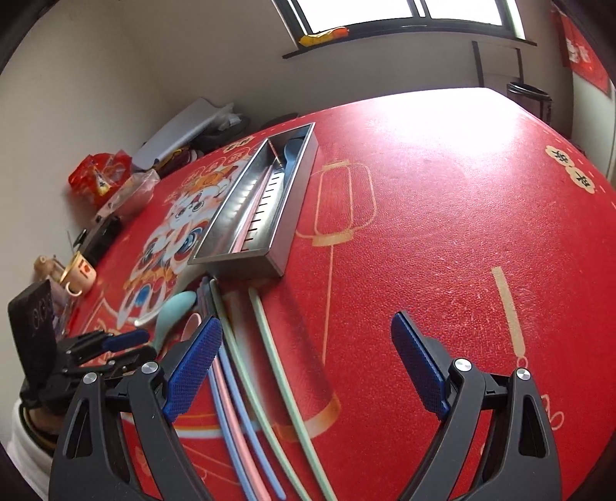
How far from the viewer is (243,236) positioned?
274mm

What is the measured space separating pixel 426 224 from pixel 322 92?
1.19 m

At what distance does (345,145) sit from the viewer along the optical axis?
34.3cm

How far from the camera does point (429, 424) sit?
3.81 inches

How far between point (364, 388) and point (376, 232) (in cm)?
13.3

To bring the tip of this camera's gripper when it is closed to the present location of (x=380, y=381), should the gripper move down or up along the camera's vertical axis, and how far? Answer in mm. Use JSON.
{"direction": "down", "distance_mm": 41}

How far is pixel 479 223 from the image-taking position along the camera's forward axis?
0.17 m

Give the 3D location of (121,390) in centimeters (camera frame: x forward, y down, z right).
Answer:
(5.6, 4.8, -6.6)

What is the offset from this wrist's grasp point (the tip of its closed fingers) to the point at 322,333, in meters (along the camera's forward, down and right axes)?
(0.035, 0.019, 0.012)

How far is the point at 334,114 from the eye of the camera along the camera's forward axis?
1.550ft

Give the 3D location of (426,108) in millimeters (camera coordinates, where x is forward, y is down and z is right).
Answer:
(352, -287, 238)

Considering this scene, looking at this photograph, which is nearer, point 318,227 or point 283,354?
point 283,354

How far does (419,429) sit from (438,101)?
53.9 centimetres

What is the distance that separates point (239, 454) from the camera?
4.54 inches

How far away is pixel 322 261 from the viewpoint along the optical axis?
208 millimetres

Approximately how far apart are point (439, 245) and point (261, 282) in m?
0.16

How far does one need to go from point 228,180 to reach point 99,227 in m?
0.52

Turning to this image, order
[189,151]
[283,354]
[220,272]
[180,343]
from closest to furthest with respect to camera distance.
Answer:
[180,343] → [283,354] → [220,272] → [189,151]

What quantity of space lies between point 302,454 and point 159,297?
0.847ft

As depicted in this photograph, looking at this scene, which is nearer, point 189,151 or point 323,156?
point 323,156

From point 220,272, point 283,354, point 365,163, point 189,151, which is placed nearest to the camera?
point 283,354

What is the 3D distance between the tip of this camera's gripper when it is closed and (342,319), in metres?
0.05

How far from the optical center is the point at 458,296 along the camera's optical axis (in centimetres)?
14.0

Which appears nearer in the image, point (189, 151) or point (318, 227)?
point (318, 227)

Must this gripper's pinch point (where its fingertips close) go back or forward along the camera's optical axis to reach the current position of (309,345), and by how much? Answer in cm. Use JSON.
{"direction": "forward", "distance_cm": 3.3}

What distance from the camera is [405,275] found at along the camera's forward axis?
0.551ft

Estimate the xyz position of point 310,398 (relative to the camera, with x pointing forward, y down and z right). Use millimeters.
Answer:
(136, 93, 4)
